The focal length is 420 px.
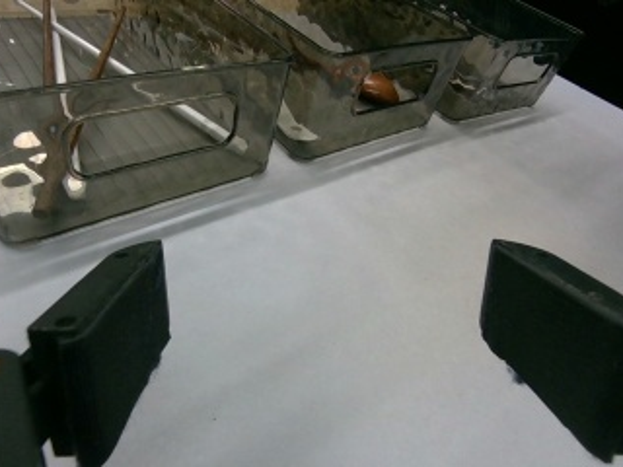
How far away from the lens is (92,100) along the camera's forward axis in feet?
0.53

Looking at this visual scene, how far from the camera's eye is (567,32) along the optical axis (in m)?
0.41

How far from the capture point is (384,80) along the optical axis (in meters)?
0.31

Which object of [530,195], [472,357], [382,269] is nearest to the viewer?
[472,357]

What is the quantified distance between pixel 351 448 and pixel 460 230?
164 mm

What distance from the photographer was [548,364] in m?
0.08

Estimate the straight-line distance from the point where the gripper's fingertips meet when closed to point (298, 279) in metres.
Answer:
0.10

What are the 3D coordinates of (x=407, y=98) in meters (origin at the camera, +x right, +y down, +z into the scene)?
(0.076, -0.107, 0.337)

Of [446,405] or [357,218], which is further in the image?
[357,218]

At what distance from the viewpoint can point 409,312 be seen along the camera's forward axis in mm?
219

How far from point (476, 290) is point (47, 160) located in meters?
0.22

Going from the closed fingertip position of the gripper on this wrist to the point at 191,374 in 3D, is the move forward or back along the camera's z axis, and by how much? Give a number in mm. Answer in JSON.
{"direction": "forward", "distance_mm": 54}

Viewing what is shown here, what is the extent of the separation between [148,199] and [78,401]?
169 millimetres

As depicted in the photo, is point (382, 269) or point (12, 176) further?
point (382, 269)

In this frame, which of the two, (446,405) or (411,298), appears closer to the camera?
(446,405)

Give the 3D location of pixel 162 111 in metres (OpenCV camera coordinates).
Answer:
(-0.101, -0.083, 0.282)

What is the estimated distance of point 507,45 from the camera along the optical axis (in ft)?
1.13

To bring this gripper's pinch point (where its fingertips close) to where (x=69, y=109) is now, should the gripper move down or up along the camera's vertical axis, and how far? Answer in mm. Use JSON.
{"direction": "up", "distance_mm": 56}

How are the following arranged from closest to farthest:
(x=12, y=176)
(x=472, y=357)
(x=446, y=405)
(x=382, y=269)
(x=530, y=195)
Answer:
(x=12, y=176) < (x=446, y=405) < (x=472, y=357) < (x=382, y=269) < (x=530, y=195)

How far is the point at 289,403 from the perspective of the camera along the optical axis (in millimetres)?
169

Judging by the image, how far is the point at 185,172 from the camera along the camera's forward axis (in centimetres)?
22.2

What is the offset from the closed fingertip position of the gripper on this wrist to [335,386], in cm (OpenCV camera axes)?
(0.6, 5.7, 6.6)

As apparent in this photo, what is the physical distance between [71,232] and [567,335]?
205 mm

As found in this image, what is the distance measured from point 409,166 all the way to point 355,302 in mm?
143

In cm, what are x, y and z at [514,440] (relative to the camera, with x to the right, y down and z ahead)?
(8.7, 8.9, 18.3)

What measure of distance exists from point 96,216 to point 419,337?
0.17m

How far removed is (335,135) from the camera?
28.6cm
